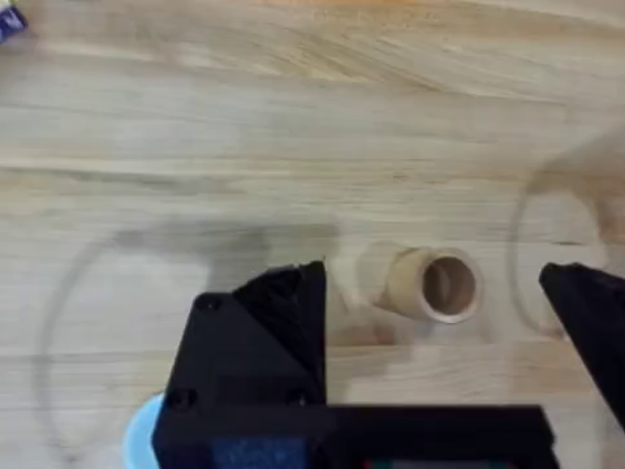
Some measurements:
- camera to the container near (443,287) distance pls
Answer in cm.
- 39.3 centimetres
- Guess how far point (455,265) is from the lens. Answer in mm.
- 370 millimetres
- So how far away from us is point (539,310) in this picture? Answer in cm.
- 43.0 centimetres
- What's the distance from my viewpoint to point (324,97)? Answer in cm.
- 41.6 centimetres
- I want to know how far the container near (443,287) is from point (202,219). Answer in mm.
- 206 millimetres
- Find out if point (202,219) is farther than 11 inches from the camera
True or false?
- true
